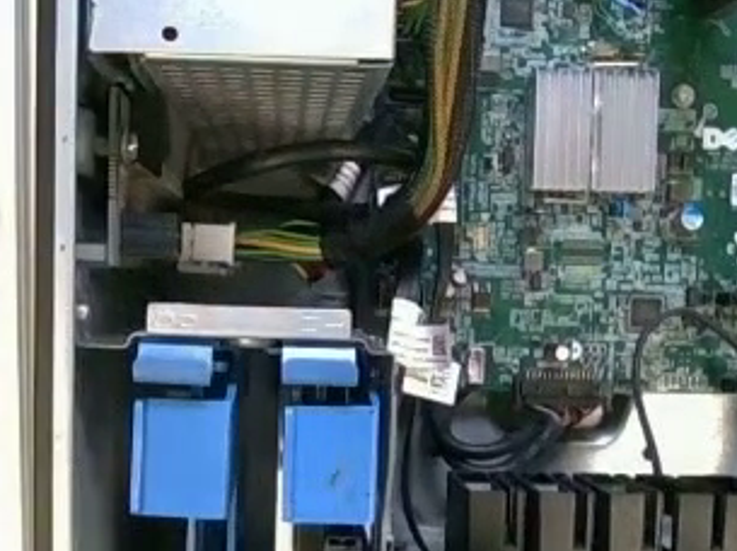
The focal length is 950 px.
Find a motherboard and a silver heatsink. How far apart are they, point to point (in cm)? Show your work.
Motherboard: pixel (680, 151), depth ≈ 34.4 cm
Silver heatsink: pixel (595, 109), depth ≈ 33.5 cm
Difference in the image plane ≈ 3.6 cm
Depth difference = 34.4 - 33.5 = 0.9 cm
Total distance = sqrt(difference in the image plane^2 + depth difference^2) = sqrt(3.6^2 + 0.9^2) = 3.7 cm
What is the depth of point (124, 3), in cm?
19.4
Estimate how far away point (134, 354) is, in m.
0.212
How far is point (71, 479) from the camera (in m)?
0.197
